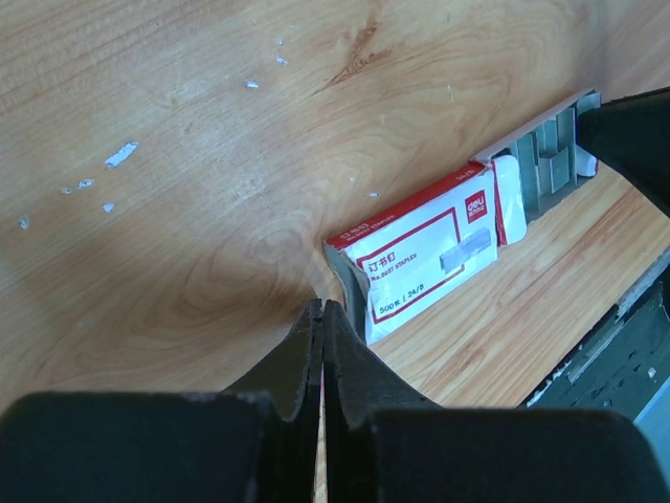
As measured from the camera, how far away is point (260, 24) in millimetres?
118

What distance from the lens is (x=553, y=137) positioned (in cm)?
18.9

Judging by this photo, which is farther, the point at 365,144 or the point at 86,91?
the point at 365,144

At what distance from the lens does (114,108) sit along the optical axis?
0.345 feet

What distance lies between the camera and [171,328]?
127mm

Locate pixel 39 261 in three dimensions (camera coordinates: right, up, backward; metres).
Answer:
(-0.070, -0.002, -0.105)

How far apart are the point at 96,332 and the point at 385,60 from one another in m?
0.12

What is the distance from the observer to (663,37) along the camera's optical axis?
223 millimetres

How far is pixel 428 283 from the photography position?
0.536ft

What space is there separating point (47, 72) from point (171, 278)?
0.184 feet

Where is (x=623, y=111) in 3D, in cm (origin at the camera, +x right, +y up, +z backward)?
(11.2, 5.4, -17.6)

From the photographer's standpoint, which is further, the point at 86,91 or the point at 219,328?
the point at 219,328

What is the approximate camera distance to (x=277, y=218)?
0.448ft

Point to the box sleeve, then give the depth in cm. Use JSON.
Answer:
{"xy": [418, 252], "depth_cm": 15.7}

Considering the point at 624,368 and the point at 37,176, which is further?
the point at 624,368

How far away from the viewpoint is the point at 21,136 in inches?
3.81

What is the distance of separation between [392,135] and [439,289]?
0.06 m

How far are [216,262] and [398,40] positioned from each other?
3.49 inches
